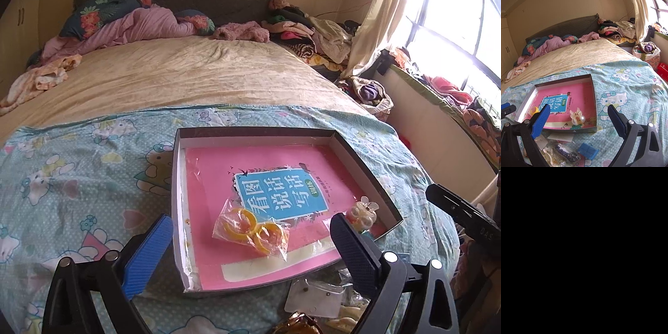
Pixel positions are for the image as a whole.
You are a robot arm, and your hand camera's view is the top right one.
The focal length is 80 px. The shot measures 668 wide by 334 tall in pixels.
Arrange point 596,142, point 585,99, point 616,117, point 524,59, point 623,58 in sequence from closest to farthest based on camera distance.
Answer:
point 616,117 < point 596,142 < point 585,99 < point 623,58 < point 524,59

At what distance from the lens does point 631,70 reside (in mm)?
346

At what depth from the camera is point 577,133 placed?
0.567ft

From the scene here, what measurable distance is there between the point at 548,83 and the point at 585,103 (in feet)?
0.71

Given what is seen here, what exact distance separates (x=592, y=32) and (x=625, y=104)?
1560 millimetres

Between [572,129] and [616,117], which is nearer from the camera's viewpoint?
[616,117]

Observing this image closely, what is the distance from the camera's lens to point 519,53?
6.443ft

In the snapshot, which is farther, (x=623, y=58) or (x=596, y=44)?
(x=596, y=44)

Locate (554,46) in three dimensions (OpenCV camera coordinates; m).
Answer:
(-0.556, -0.693, 1.294)

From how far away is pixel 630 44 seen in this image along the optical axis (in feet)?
4.03

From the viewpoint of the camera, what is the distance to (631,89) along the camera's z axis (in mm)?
252

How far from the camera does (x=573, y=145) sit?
0.16m

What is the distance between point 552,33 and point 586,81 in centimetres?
196.8

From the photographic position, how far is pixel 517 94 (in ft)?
1.29

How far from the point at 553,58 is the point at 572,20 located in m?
1.45

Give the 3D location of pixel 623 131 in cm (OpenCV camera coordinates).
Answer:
(4.2, 4.9, 6.4)

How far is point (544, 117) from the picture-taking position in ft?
0.29
